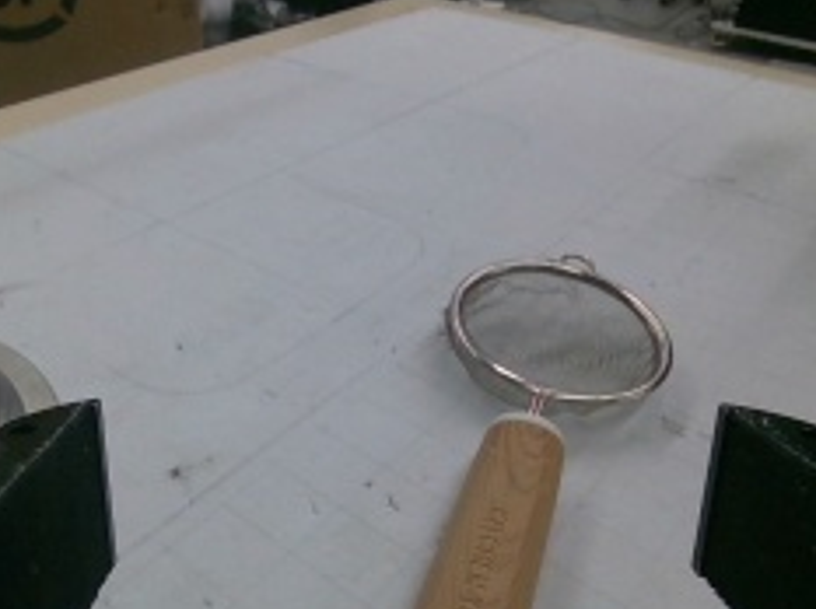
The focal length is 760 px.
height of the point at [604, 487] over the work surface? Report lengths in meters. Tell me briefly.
Its height is 0.000 m.
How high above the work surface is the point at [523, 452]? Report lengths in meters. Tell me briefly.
Its height is 0.019 m.
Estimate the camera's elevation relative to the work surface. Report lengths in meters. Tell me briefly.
It's 0.150 m up.
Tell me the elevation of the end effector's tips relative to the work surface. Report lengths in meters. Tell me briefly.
I'd estimate 0.071 m.
